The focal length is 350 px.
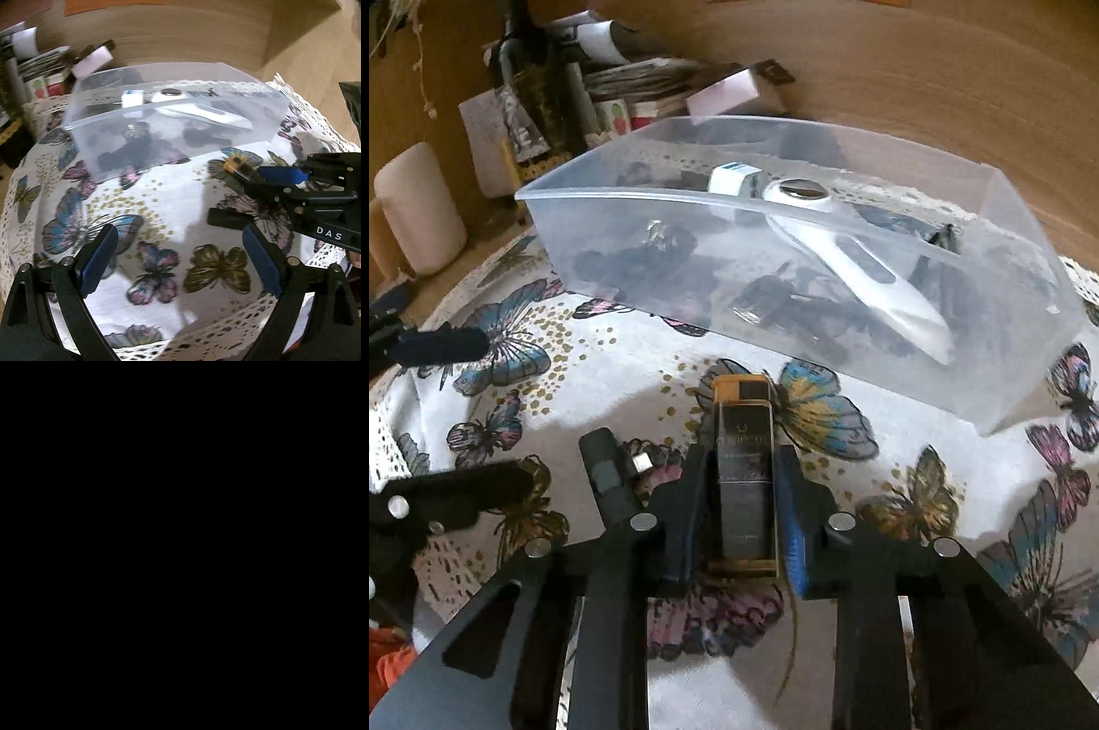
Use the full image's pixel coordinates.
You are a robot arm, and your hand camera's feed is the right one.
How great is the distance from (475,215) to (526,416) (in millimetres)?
371

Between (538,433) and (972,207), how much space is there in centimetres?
32.2

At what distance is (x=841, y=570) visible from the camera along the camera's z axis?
6.5cm

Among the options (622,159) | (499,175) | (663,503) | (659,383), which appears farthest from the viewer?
(499,175)

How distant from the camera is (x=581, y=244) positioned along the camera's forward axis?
158mm

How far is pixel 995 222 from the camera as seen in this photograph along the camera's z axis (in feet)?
0.516

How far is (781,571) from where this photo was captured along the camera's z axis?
99mm

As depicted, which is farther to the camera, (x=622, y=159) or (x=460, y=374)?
(x=622, y=159)

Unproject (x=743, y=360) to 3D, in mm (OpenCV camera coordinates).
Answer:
(4, -2, 156)

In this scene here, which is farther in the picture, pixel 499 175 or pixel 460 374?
pixel 499 175

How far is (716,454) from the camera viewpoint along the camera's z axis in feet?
0.386

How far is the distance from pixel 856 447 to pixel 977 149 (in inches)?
12.40

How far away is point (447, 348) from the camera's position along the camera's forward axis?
0.431ft

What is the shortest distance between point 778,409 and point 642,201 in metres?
0.099

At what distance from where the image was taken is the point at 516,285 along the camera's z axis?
21.1cm

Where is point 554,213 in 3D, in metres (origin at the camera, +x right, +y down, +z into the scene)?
(-0.091, -0.077, 0.146)

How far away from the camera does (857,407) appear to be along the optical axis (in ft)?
0.446
